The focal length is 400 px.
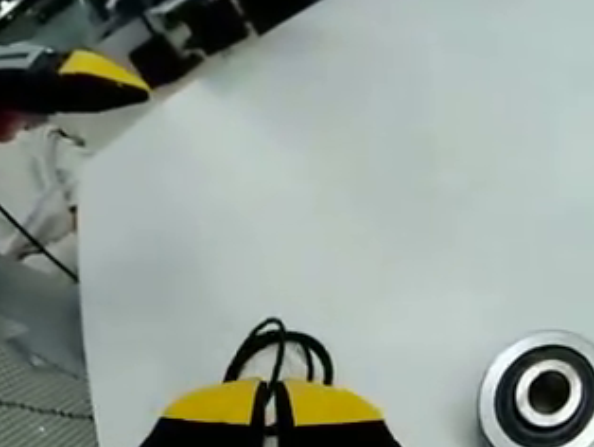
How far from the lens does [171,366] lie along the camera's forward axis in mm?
178

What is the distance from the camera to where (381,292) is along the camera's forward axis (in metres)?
0.162

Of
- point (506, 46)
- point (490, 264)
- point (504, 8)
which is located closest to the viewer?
point (490, 264)

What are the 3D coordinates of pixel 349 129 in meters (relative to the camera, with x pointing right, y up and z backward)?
(0.034, 0.060, -0.253)

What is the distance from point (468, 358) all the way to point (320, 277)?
77mm

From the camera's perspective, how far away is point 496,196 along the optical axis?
16.7 centimetres

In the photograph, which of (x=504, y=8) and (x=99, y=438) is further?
(x=504, y=8)

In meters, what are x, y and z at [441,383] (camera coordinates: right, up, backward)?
(0.050, -0.056, -0.124)

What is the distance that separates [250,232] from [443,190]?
0.107 meters

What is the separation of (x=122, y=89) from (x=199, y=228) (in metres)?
0.105

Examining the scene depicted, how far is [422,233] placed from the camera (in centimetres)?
17.3

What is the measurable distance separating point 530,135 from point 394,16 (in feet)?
0.821

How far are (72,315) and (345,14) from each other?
0.427 meters

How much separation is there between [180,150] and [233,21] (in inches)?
102.08

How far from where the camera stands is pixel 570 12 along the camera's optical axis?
0.239 meters

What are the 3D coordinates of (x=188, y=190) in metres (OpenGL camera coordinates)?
(-0.080, 0.024, -0.287)

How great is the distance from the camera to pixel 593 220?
134 millimetres

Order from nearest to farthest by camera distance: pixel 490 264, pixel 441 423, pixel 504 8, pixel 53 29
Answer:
pixel 441 423, pixel 490 264, pixel 504 8, pixel 53 29

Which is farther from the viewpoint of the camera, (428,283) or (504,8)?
(504,8)

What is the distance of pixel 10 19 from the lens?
3241mm

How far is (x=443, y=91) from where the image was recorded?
23.9cm

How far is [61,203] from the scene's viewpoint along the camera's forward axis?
0.699m

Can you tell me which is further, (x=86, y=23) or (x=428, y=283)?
(x=86, y=23)
